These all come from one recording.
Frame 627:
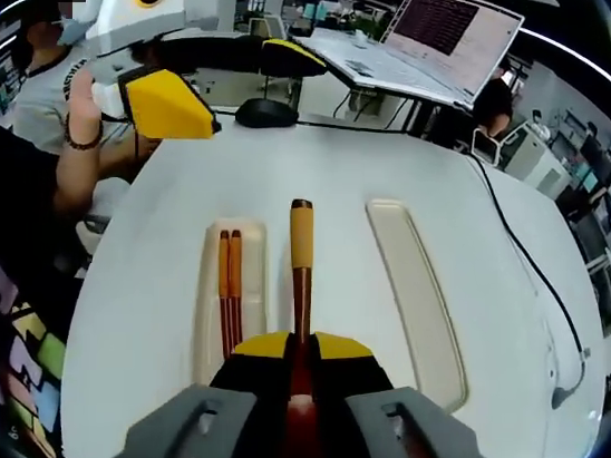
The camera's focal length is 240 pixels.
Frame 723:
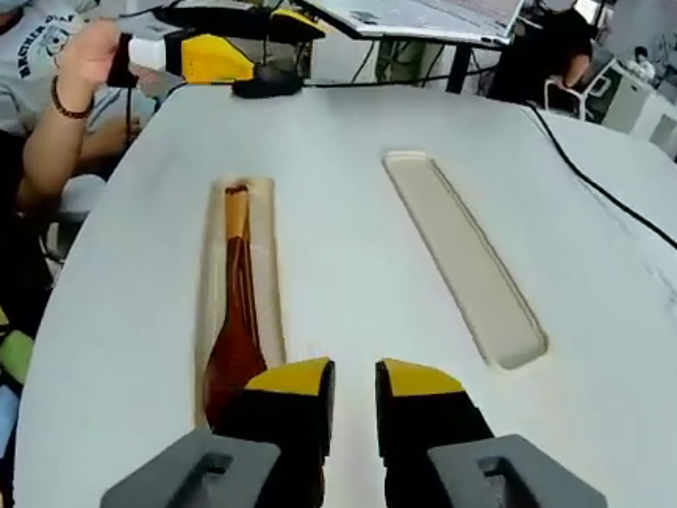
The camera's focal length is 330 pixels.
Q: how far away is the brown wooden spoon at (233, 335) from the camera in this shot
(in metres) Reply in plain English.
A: Somewhere near 0.174 m.
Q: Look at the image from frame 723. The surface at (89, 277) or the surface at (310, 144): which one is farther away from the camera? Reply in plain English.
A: The surface at (310, 144) is the farther one.
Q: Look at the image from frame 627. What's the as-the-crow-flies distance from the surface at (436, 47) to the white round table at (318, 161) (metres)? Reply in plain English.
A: Somewhere around 0.386 m.
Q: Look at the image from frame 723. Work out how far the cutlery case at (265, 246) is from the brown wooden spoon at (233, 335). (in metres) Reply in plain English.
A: Roughly 0.082 m in a straight line.
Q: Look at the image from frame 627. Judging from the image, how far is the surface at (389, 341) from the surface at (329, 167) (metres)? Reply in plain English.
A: They're about 0.217 m apart.
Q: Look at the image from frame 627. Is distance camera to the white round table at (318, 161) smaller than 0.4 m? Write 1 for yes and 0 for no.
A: 1
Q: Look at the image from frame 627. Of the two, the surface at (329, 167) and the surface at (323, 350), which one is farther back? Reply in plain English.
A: I'd go with the surface at (329, 167).
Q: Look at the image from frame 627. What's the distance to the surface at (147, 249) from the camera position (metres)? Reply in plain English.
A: I'd estimate 0.183 m.
